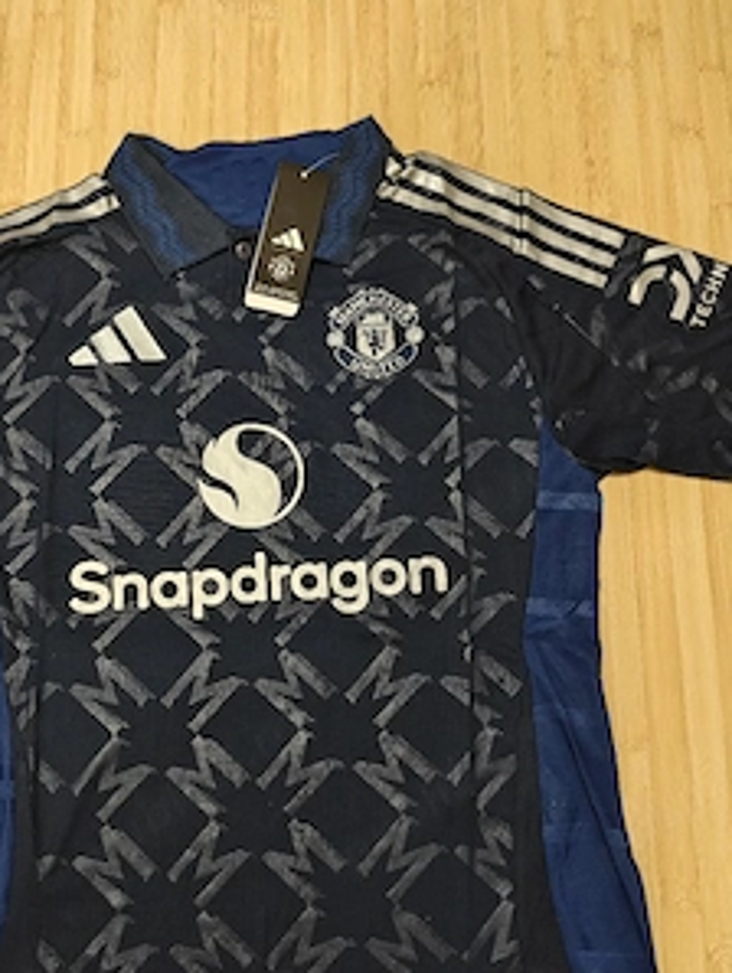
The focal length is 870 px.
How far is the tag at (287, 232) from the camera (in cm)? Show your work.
Edges: (306, 167), (269, 314)
Actual span ≈ 11.5 cm
Span in the image = sqrt((306 - 269)^2 + (314 - 167)^2) = 152 px
Distance from the camera = focal length * actual span / span in the image = 870 * 11.5 / 152 = 65.8 cm
